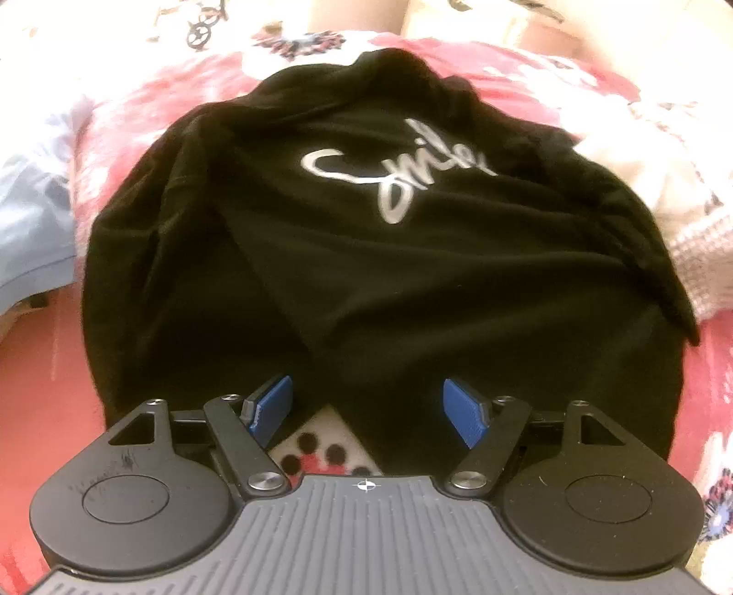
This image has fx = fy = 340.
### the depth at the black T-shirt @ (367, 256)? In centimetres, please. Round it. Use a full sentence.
The z-distance from the camera to the black T-shirt @ (367, 256) is 19 cm.

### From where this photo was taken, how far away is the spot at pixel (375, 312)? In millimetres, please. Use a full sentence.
The camera sees the spot at pixel (375, 312) at a depth of 177 mm.

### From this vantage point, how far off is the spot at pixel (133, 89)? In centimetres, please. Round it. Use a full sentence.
The spot at pixel (133, 89) appears at a camera distance of 25 cm.

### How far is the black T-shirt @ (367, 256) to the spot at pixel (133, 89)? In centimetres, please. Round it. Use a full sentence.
The segment joining the black T-shirt @ (367, 256) and the spot at pixel (133, 89) has a length of 33 cm.

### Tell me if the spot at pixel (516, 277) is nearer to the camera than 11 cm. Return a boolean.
False

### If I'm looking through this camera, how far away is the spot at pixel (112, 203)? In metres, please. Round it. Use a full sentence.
The estimated depth of the spot at pixel (112, 203) from the camera is 0.16 m.

